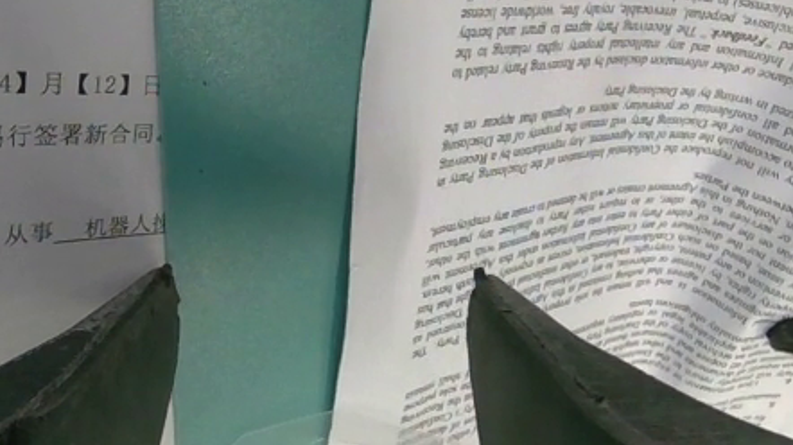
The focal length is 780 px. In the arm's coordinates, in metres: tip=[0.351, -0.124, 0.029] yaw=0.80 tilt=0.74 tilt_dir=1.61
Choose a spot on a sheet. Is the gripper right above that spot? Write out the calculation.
Sheet: pixel (714, 104)
Going straight down, the gripper lands at: (273, 250)
Offset right in the picture ≈ 0.139 m
Offset up in the picture ≈ 0.016 m
Picture right, in the arm's axes = (cos(yaw), sin(yaw)) = (cos(0.80), sin(0.80)) = (0.697, 0.717)
Picture up, in the arm's axes = (-sin(yaw), cos(yaw)) = (-0.717, 0.697)
Move = offset right × picture right + offset up × picture up = 0.139 × (0.697, 0.717) + 0.016 × (-0.717, 0.697) = (0.085, 0.111) m
New position = tip + move = (0.351, -0.124) + (0.085, 0.111) = (0.436, -0.013) m
Length of the move = √(0.085² + 0.111²) = 0.140 m
Lined up (within 0.02 m)? 0.140 ≥ 0.02, so no
